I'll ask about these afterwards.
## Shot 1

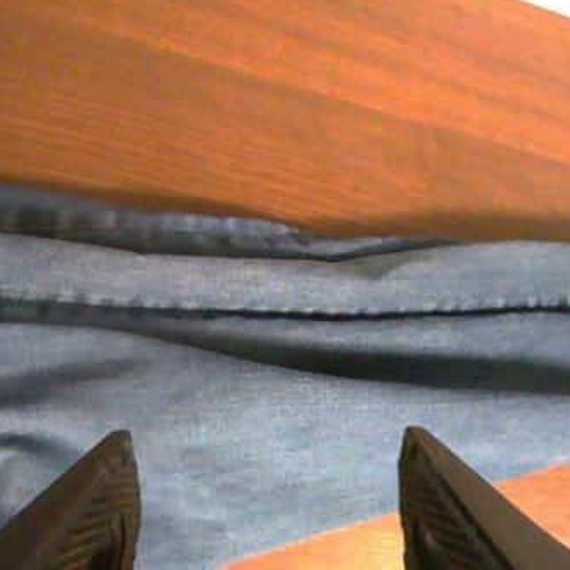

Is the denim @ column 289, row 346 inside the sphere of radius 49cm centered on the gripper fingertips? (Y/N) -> Y
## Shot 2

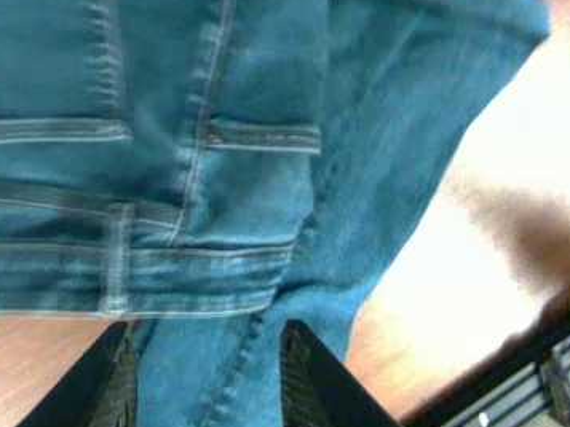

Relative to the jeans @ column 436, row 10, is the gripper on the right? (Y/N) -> N
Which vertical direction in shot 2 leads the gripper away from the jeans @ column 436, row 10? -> down
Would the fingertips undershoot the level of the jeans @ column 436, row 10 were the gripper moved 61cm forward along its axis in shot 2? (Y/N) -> N
